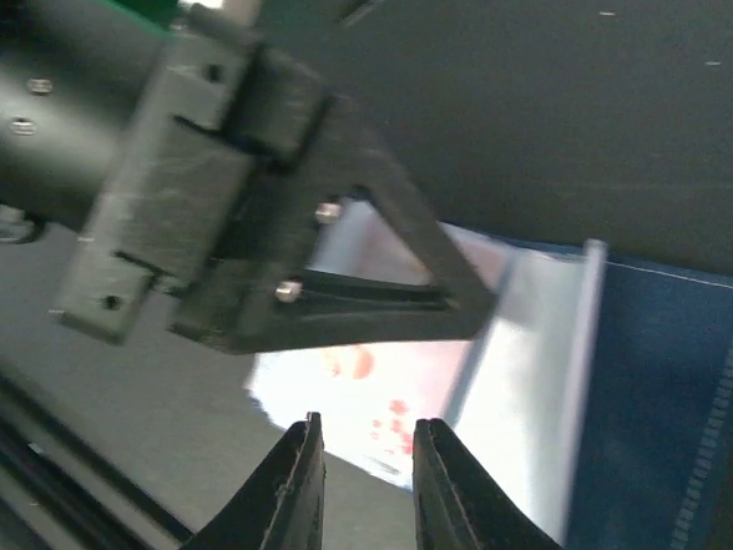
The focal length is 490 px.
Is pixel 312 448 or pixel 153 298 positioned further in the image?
pixel 153 298

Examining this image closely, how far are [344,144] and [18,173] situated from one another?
71 millimetres

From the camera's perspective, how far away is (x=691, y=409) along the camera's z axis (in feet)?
0.541

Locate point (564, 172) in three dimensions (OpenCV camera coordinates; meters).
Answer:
(0.079, -0.041, 0.198)

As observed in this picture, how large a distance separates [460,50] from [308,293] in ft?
0.507

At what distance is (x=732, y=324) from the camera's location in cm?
16.8

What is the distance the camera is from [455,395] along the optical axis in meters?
0.173

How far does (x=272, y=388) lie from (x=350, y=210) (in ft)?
0.264

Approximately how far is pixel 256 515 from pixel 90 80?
0.303ft

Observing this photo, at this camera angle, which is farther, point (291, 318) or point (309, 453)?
point (291, 318)

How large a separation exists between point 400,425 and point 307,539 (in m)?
0.097

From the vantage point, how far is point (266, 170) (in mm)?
107

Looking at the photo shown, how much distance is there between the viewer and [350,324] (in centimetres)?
13.1

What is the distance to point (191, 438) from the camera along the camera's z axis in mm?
212

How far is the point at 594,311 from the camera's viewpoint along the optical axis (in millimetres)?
179

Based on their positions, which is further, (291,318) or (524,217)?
(524,217)

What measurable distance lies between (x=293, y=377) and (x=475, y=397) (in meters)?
0.069

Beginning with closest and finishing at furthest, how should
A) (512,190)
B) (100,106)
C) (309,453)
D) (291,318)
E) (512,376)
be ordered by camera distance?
(309,453) < (100,106) < (291,318) < (512,376) < (512,190)

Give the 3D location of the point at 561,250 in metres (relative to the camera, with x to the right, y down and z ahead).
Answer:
(0.075, -0.010, 0.189)

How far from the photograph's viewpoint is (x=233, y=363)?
215 millimetres

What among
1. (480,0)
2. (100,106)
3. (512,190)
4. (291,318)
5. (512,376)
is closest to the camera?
(100,106)

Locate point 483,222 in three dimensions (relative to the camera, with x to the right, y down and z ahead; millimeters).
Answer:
(48, -21, 201)

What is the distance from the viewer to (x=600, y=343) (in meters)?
0.178
